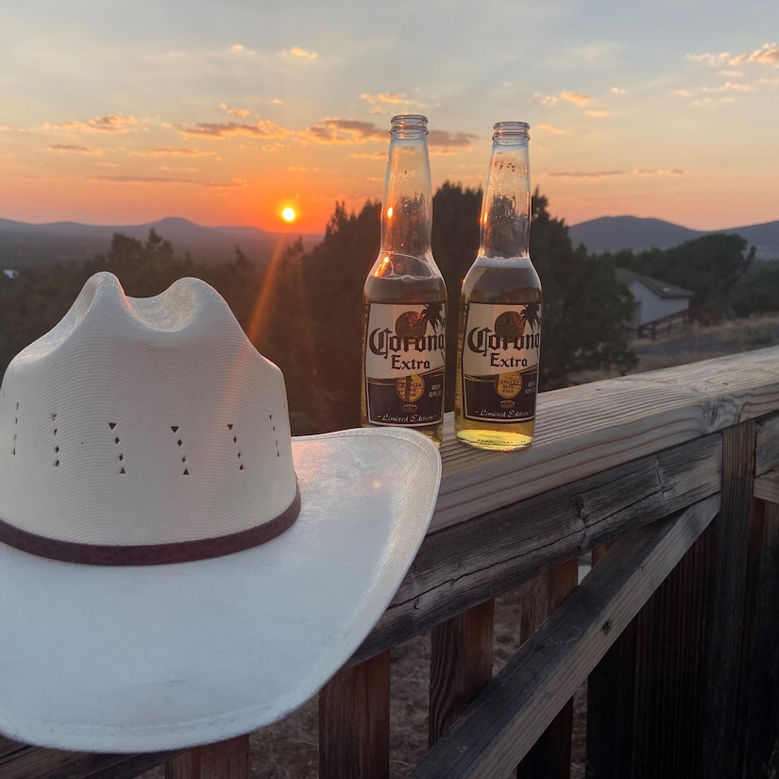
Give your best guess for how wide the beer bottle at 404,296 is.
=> 63 mm.
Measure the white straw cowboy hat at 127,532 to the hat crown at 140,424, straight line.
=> 56 mm.
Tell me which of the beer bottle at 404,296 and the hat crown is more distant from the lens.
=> The beer bottle.
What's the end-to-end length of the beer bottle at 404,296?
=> 241 mm.
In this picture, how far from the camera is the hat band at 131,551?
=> 486 mm.
